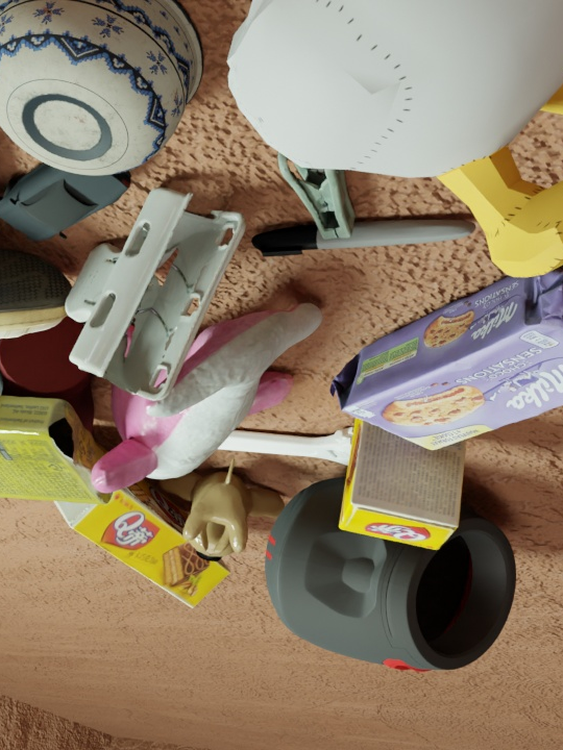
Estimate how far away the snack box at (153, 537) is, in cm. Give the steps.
Endpoints: (54, 502), (201, 600)
Actual size ≈ 18.6 cm
Size in the image = √((201 − 54)² + (600 − 502)²) = 177 px
Focal length ≈ 960 px
Distance from the camera = focal length × actual size ÷ size in the image = 960 × 18.6 ÷ 177 = 100.9 cm
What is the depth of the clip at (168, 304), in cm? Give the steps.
Endpoints: (188, 193), (104, 378)
Actual size ≈ 13.0 cm
Size in the image = √((188 − 104)² + (378 − 193)²) = 203 px
Distance from the camera = focal length × actual size ÷ size in the image = 960 × 13.0 ÷ 203 = 61.5 cm
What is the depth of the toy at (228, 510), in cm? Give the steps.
Endpoints: (183, 538), (278, 492)
Actual size ≈ 10.4 cm
Size in the image = √((278 − 183)² + (538 − 492)²) = 106 px
Distance from the camera = focal length × actual size ÷ size in the image = 960 × 10.4 ÷ 106 = 94.2 cm
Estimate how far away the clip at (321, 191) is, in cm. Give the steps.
Endpoints: (278, 153), (330, 240)
Actual size ≈ 5.8 cm
Size in the image = √((330 − 278)² + (240 − 153)²) = 101 px
Distance from the camera = focal length × actual size ÷ size in the image = 960 × 5.8 ÷ 101 = 55.1 cm
